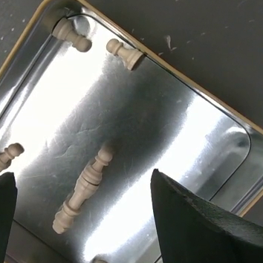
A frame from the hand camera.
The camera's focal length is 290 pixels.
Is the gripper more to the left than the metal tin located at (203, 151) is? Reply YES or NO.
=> YES
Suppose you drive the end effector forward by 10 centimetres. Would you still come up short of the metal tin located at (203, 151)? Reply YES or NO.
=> NO
